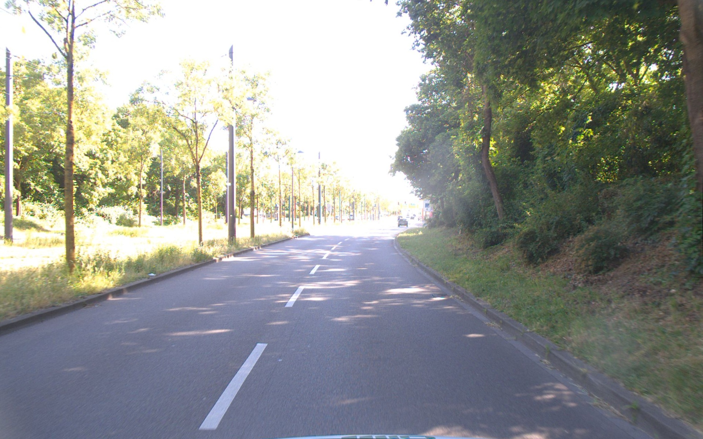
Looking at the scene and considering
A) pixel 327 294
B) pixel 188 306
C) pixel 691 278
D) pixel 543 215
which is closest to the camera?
pixel 691 278

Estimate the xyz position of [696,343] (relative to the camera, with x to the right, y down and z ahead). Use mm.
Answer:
(3332, 1192, 5802)

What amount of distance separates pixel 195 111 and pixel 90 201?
40362 mm

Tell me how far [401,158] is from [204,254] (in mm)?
26258

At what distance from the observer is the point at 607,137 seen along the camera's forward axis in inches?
782

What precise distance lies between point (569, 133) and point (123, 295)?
41.2 feet

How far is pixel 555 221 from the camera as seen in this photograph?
14.2 m

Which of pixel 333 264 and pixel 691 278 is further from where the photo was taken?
pixel 333 264

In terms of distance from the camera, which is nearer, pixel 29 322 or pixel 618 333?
pixel 618 333

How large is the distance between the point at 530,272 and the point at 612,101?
9.48m

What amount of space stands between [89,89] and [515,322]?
2875cm

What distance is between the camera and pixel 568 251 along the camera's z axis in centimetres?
1283

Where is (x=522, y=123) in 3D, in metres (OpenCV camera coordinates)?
(6.94, -3.72, 24.82)

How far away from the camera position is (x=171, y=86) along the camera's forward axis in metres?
22.2

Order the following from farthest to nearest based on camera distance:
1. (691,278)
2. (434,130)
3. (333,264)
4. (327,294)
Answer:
(434,130) → (333,264) → (327,294) → (691,278)

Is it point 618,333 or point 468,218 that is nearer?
point 618,333

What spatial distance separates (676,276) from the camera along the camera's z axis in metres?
8.09

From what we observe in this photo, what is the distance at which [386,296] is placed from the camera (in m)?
11.8

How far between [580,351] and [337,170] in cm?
6505

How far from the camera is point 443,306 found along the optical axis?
1066cm

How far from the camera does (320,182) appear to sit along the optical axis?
60.0 m

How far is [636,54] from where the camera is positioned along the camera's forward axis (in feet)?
30.2

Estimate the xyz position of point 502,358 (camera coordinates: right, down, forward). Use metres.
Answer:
(1.63, 1.52, 6.63)
